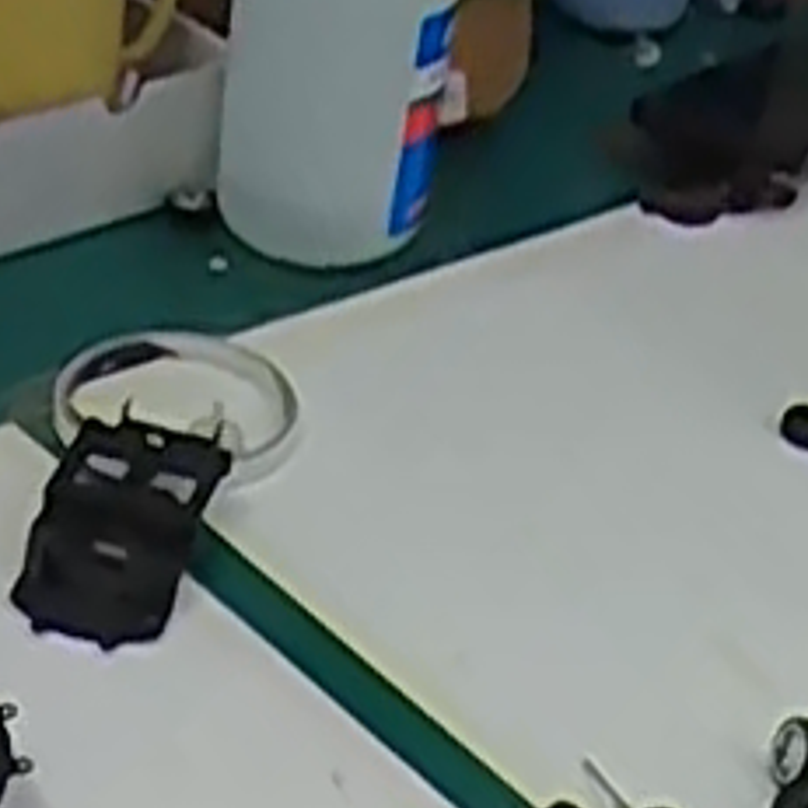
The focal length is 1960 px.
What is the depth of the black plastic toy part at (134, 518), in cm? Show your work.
Edges: (158, 424), (73, 638)
Actual size ≈ 6.9 cm
Apparent size = √((158 - 73)² + (638 - 424)²) = 230 px
Distance = focal length × actual size / apparent size = 1960 × 6.9 / 230 = 58.8 cm
